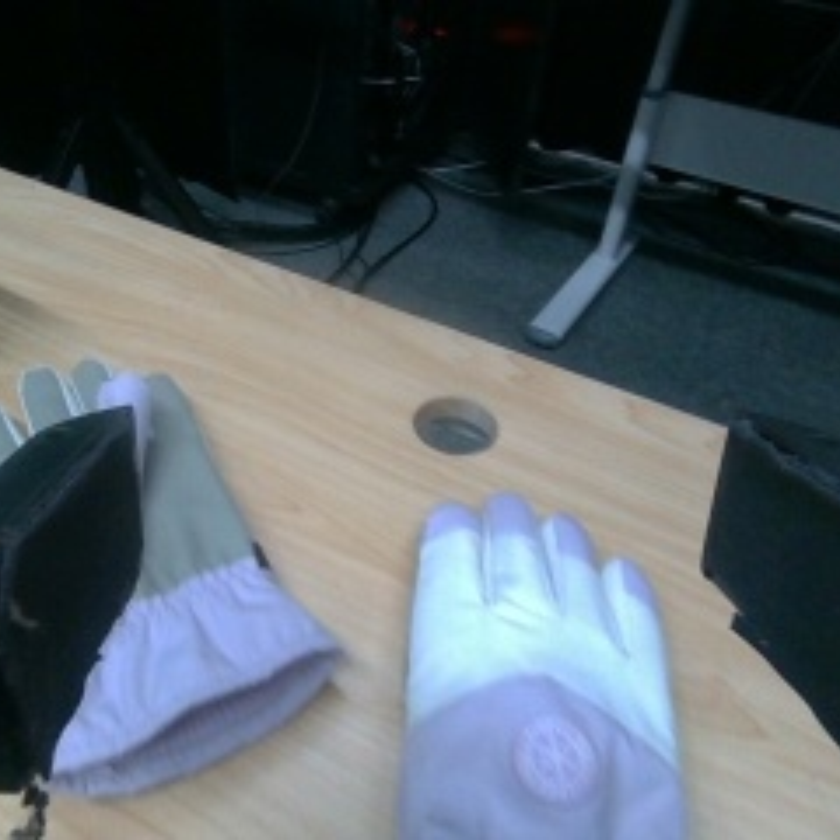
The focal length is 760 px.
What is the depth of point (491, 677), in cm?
28.6
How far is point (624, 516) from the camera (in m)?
0.40
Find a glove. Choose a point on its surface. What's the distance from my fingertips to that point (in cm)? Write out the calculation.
Where the fingertips would meet: at (409, 463), depth ≈ 11.2 cm
Glove: at (537, 761), depth ≈ 26.0 cm
Forward = object depth - fingertip depth = 26.0 - 11.2 = 14.8 cm
Right of the fingertips ≈ 5.6 cm
Down from the fingertips ≈ 11.1 cm
Straight-line distance = √(forward² + right² + down²) = √(14.8² + 5.6² + 11.1²) = 19.3 cm
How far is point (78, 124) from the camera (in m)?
1.29
